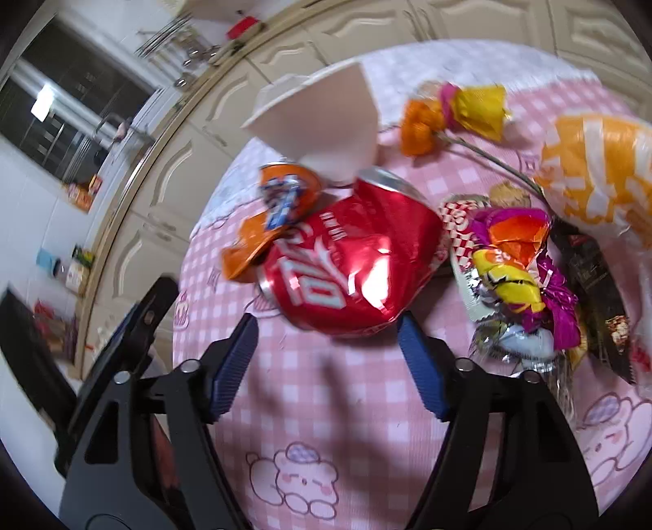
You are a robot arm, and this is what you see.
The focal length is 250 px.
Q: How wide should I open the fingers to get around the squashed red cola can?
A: It's about 3.4 inches across.
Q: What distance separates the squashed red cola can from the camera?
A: About 5.1 inches from the camera.
